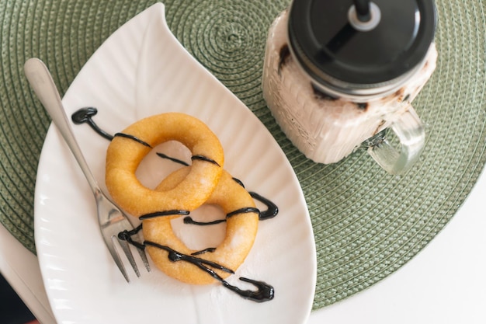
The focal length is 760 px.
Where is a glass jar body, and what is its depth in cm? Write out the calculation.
Location: (324, 109)
Edge pixels: (262, 86), (399, 117)
Apparent span = √((399 − 262)² + (117 − 86)²) = 140 px
Real span ≈ 7.8 cm
Depth = focal length × real span / apparent span = 760 × 7.8 / 140 = 42.3 cm
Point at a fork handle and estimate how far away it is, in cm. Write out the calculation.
Location: (57, 112)
Edge pixels: (29, 59), (97, 191)
Apparent span = √((97 − 29)² + (191 − 59)²) = 148 px
Real span ≈ 9.1 cm
Depth = focal length × real span / apparent span = 760 × 9.1 / 148 = 46.7 cm
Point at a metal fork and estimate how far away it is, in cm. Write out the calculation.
Location: (103, 203)
Edge pixels: (30, 59), (137, 275)
Apparent span = √((137 − 30)² + (275 − 59)²) = 241 px
Real span ≈ 14.7 cm
Depth = focal length × real span / apparent span = 760 × 14.7 / 241 = 46.4 cm
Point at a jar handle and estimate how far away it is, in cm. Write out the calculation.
Location: (407, 144)
Edge pixels: (385, 170), (418, 116)
Apparent span = √((418 − 385)² + (170 − 116)²) = 63 px
Real span ≈ 3.6 cm
Depth = focal length × real span / apparent span = 760 × 3.6 / 63 = 43.4 cm
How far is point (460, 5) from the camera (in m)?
0.50
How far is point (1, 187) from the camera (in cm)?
47.1
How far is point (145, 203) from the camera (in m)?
0.43
